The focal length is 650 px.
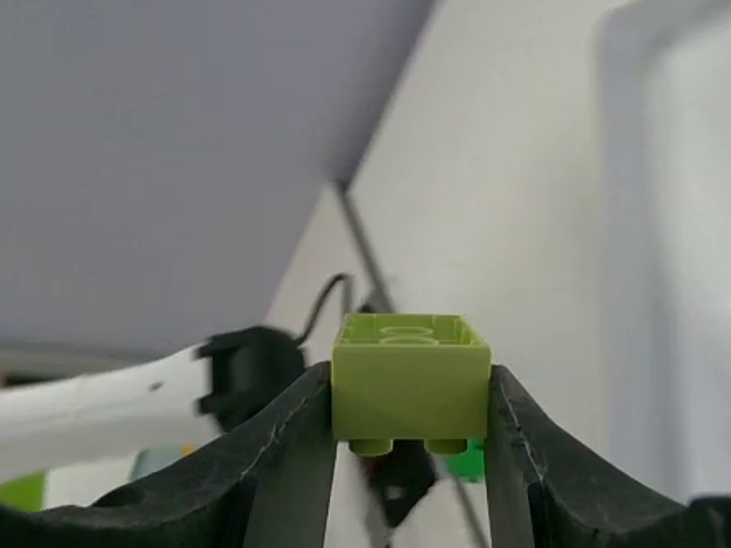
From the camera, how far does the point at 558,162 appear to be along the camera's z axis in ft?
1.30

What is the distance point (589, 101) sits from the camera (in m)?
0.38

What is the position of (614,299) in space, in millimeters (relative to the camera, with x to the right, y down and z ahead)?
(133, 14, 334)

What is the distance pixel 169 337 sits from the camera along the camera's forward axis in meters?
0.85

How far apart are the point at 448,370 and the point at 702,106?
25.2cm

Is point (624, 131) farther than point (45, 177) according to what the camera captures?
No

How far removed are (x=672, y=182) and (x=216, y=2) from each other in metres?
0.46

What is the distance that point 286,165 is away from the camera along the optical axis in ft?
2.41

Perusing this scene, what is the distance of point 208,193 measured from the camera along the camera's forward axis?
2.410ft

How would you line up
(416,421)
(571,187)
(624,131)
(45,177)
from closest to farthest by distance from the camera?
(416,421) < (624,131) < (571,187) < (45,177)

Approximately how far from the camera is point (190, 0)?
0.61 metres

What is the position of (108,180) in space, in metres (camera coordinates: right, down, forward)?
(-0.262, -0.095, 0.697)

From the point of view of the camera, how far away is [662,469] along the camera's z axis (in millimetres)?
294

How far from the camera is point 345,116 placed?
2.342 ft

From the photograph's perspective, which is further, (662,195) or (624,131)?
(624,131)

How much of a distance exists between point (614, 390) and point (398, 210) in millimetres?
300

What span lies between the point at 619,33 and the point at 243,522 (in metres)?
0.35

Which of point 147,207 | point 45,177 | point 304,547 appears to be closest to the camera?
point 304,547

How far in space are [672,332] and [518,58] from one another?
23.7cm

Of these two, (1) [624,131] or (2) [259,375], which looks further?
(2) [259,375]

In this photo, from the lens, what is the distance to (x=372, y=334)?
0.15 metres

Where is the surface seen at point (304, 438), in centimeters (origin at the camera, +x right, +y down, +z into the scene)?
(-1.0, 2.7, 10.7)

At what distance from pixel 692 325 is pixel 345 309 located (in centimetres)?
38.6
